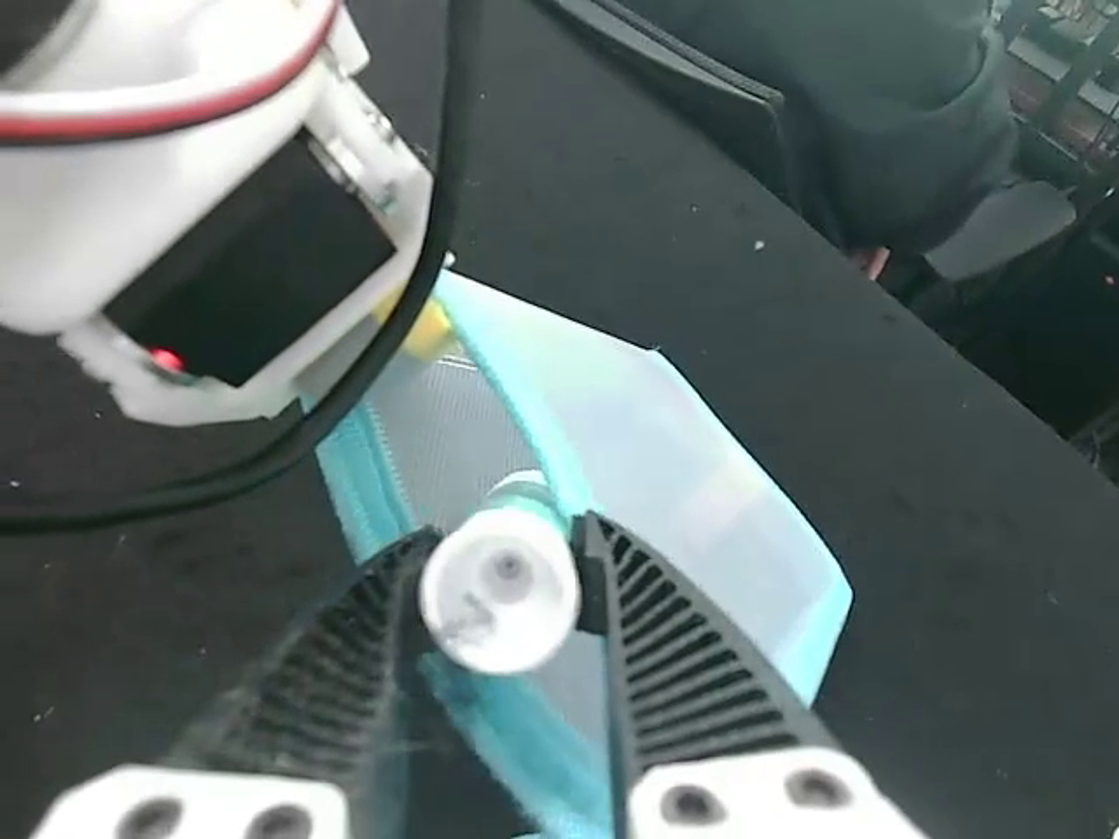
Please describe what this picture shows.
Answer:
A gripper with two black ribbed fingers holds a white cylindrical object above an open, teal-edged pouch on a black surface.
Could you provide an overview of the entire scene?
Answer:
In the foreground, a two-fingered gripper holds a white, round-ended object over a translucent pouch with teal edging that lies open on a black tabletop. At the upper left is a white device with a dark rectangular panel, a small red light and cables nearby. Beyond the edge of the table, a person in dark clothing is partly visible at the upper right.
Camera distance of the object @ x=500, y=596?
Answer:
115 mm
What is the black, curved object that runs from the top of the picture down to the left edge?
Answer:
A black cable.
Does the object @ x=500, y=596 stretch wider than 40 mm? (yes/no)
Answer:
no
